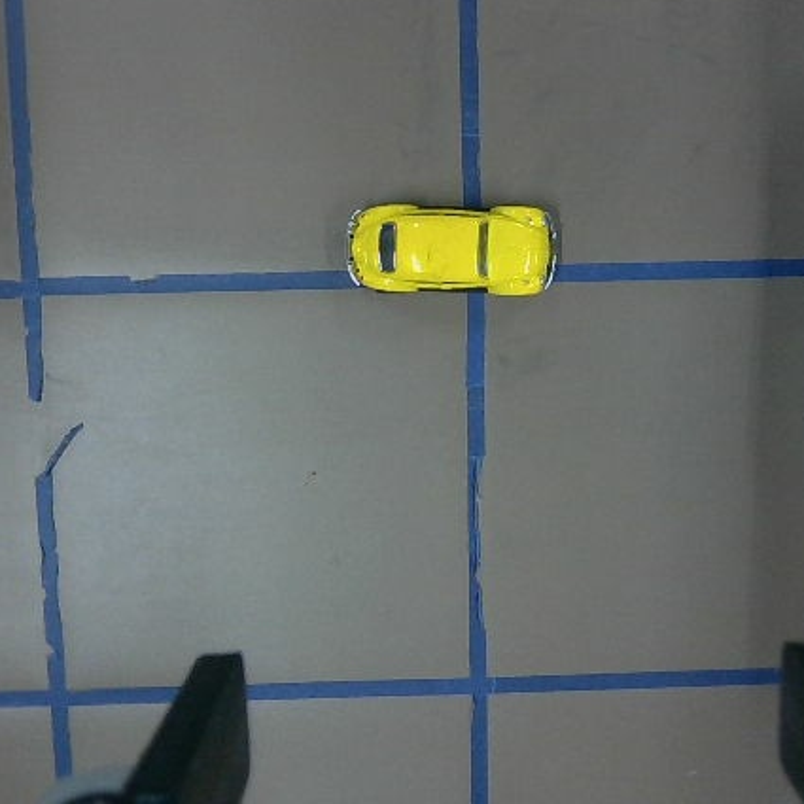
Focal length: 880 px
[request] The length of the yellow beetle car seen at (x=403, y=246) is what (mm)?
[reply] around 111mm
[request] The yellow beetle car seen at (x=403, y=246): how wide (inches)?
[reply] around 1.7in
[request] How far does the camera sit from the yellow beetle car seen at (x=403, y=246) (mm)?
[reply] around 455mm
